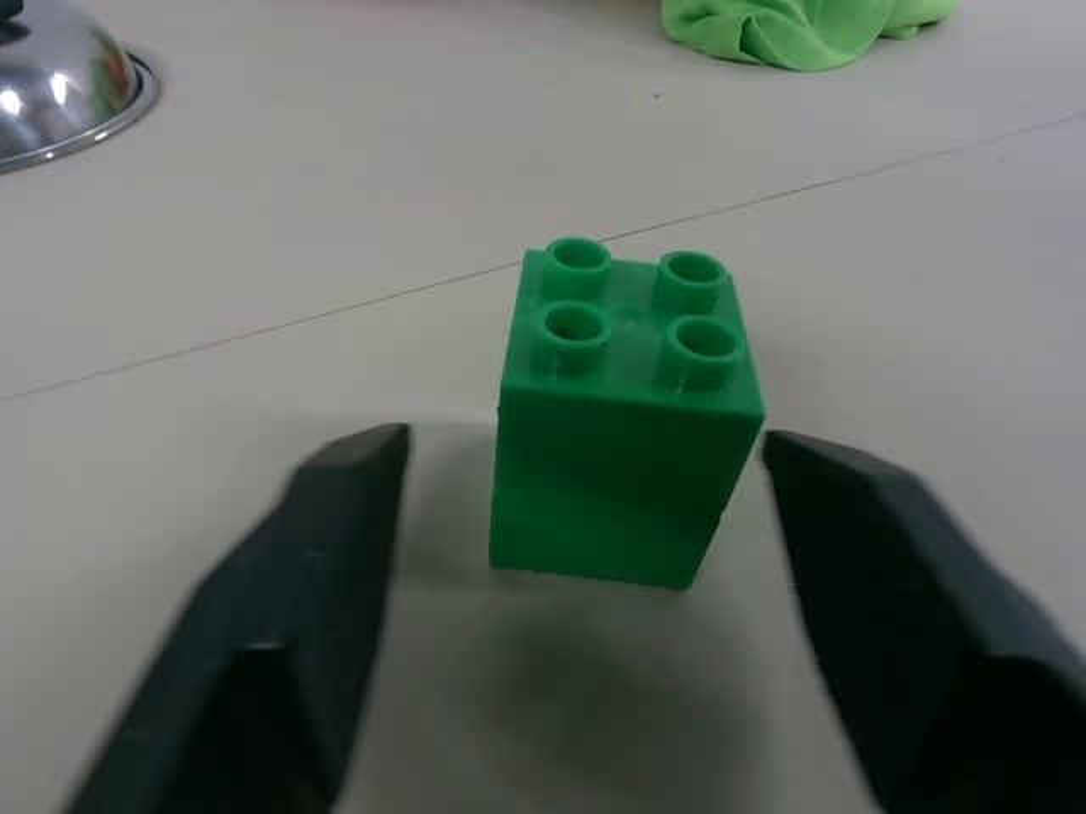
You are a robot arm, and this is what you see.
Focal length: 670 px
> How long is the green cube please? Use centimeters.
5.0cm
> How much is the width of the green cube? Use centimeters.
3.2cm
